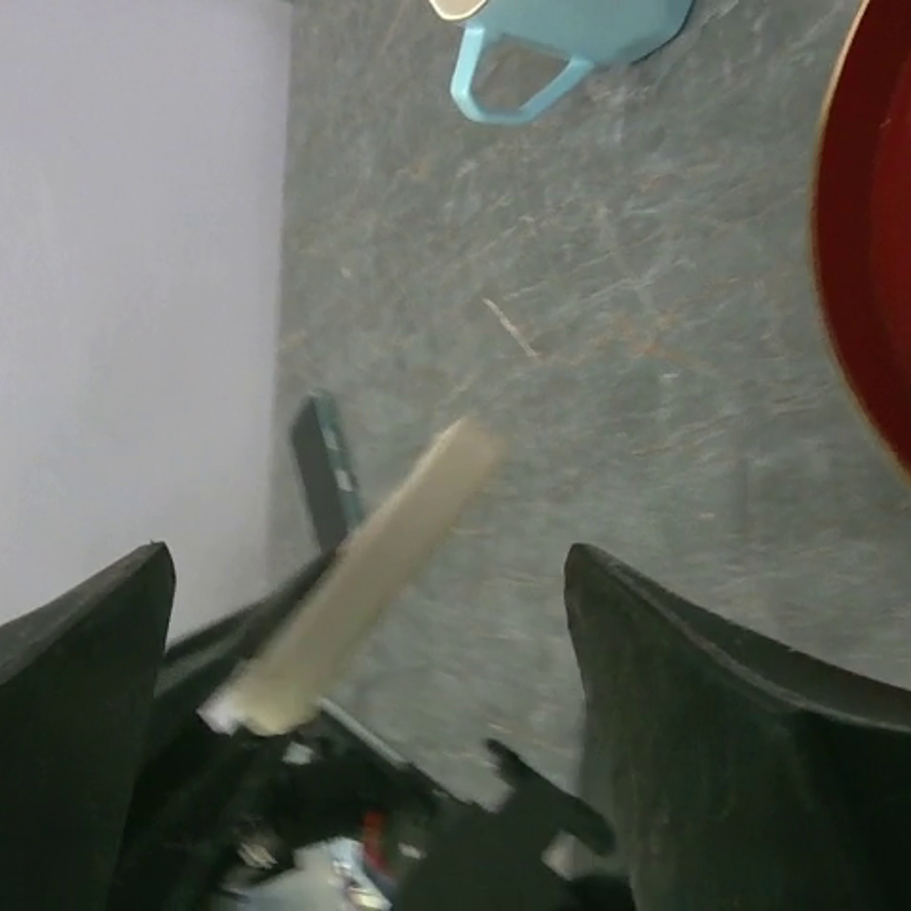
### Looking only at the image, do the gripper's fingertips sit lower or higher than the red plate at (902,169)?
In the image, the gripper's fingertips appear lower than the red plate at (902,169).

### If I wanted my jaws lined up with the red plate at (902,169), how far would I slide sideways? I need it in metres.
Roughly 0.193 metres right for the red plate at (902,169).

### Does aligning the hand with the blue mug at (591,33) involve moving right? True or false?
true

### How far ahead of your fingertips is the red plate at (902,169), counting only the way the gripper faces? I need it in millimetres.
It's 170 millimetres.

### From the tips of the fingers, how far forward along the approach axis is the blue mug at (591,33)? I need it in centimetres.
28.3 centimetres more.

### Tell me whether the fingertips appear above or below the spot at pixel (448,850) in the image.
In the image, the fingertips are above the spot at pixel (448,850).

